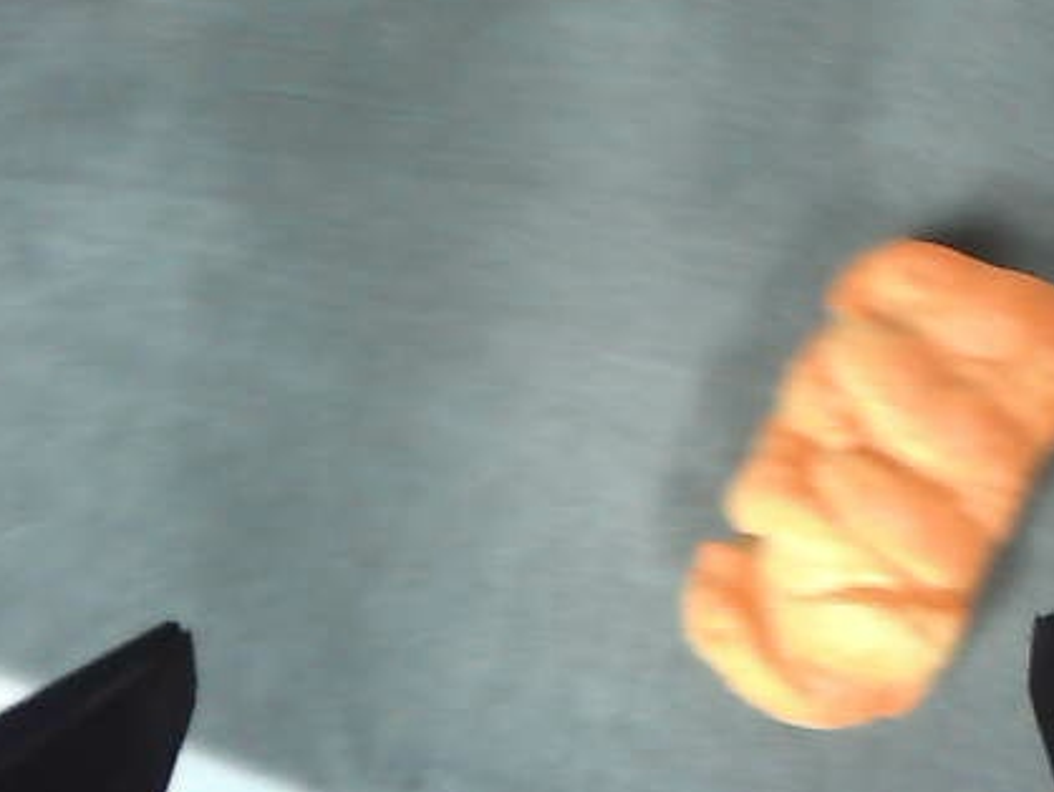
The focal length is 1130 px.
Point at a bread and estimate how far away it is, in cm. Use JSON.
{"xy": [893, 483], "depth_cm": 23.1}
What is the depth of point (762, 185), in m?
0.289
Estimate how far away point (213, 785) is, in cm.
34.1
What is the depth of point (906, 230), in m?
0.275
